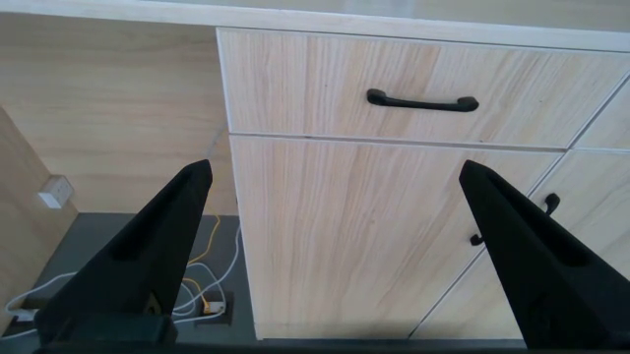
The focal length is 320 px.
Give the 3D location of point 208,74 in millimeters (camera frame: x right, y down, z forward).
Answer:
(-287, -296, 866)

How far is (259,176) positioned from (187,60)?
547 mm

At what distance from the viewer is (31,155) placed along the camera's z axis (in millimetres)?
1036

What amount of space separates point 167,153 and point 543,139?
3.254 ft

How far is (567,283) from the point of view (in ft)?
0.249

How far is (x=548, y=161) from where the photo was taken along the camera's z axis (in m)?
0.463

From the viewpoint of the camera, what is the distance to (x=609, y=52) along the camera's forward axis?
349 millimetres

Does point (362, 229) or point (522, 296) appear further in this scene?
point (362, 229)

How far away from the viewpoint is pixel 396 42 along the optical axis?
33.0 centimetres

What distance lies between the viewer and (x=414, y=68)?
352 millimetres

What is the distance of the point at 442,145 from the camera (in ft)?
1.415

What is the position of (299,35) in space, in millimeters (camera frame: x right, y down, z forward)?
(-19, -146, 321)

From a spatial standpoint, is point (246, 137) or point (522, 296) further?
point (246, 137)

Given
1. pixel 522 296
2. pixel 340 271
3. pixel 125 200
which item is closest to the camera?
pixel 522 296

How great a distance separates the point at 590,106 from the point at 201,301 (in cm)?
108.1

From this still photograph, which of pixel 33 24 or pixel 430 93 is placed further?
pixel 33 24

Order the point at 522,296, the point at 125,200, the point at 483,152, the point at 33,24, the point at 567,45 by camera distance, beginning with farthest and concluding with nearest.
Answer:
the point at 125,200, the point at 33,24, the point at 483,152, the point at 567,45, the point at 522,296

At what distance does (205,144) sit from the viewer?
1035 mm

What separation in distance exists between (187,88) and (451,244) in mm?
753

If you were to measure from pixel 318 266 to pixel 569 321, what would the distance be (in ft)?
1.943

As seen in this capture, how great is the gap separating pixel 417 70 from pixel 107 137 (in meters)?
0.994

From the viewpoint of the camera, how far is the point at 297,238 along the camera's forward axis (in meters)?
0.579

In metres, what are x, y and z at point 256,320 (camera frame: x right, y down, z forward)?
(-0.156, 0.326, 0.839)
